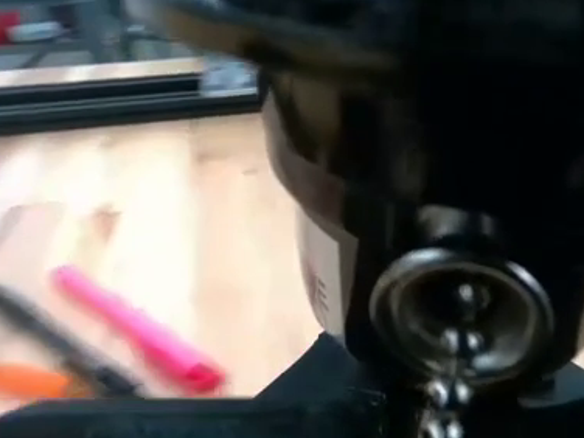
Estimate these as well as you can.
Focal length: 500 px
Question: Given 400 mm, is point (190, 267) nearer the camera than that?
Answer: yes

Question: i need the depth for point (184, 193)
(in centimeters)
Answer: 35.4 cm

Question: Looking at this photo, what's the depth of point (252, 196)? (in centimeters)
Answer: 34.5 cm

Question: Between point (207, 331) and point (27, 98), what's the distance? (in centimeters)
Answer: 31.9 cm

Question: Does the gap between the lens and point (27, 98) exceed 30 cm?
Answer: yes

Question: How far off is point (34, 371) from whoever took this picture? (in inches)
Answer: 9.7 in

